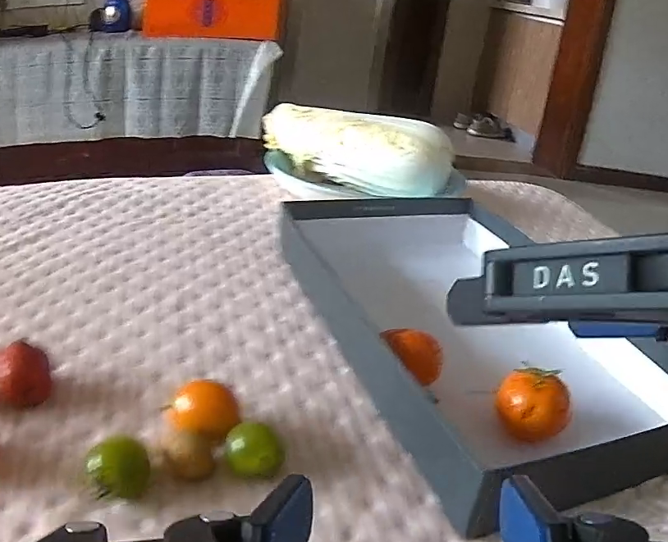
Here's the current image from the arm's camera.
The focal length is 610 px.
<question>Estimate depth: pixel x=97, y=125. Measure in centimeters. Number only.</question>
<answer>173.8</answer>
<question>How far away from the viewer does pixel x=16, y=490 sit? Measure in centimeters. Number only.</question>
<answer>24.0</answer>
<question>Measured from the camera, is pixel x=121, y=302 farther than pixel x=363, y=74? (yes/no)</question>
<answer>No.</answer>
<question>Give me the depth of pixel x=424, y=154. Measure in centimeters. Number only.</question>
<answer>58.1</answer>
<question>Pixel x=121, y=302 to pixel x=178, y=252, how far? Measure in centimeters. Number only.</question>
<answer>8.8</answer>
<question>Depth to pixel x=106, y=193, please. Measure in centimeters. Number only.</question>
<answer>57.5</answer>
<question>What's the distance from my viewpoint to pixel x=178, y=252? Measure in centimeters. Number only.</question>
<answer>47.7</answer>
